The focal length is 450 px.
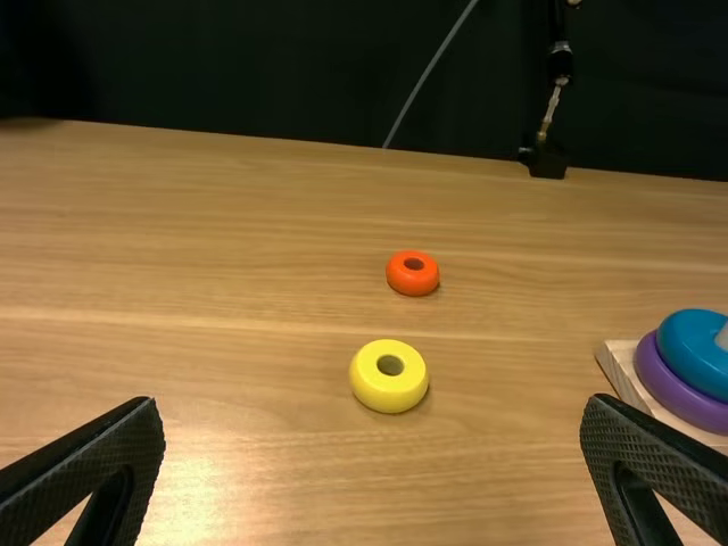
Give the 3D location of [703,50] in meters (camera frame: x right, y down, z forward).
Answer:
(0.487, -0.320, 0.640)

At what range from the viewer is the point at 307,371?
28.3cm

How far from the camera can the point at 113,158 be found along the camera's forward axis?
1.611 ft

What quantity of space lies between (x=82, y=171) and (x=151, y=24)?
26.8 cm

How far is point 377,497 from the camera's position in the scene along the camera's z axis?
0.730 feet

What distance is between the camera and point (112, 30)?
0.600 m

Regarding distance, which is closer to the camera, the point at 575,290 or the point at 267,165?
the point at 575,290

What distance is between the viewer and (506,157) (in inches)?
27.64

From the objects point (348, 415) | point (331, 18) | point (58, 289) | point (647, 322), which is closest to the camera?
point (348, 415)

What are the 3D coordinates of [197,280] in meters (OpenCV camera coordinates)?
(-0.131, 0.007, 0.342)

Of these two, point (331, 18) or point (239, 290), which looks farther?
point (331, 18)

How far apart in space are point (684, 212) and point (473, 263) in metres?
0.339

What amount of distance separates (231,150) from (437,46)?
322 millimetres

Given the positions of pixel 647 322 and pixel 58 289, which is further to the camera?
pixel 647 322

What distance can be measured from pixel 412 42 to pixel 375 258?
38.3cm

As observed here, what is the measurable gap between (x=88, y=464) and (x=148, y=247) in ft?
1.110

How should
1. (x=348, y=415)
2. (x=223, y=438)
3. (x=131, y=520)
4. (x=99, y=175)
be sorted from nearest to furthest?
1. (x=131, y=520)
2. (x=223, y=438)
3. (x=348, y=415)
4. (x=99, y=175)

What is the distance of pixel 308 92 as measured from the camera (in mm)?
651

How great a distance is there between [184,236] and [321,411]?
216 millimetres

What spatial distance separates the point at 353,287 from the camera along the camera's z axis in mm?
357

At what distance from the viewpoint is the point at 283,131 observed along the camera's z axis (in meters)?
0.681

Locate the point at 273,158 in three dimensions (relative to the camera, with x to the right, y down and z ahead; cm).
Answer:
(-11.4, -13.5, 53.6)

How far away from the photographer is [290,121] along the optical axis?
67.2cm
